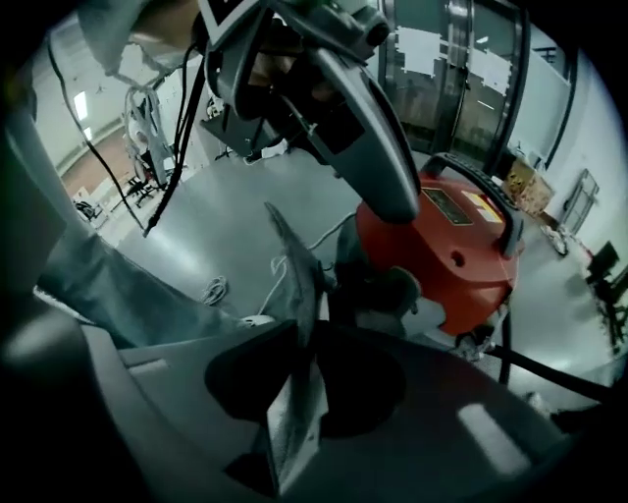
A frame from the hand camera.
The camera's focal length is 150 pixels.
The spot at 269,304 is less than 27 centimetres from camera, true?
no

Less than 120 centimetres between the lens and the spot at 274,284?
yes

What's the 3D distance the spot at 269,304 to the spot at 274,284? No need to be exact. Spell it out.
eight centimetres

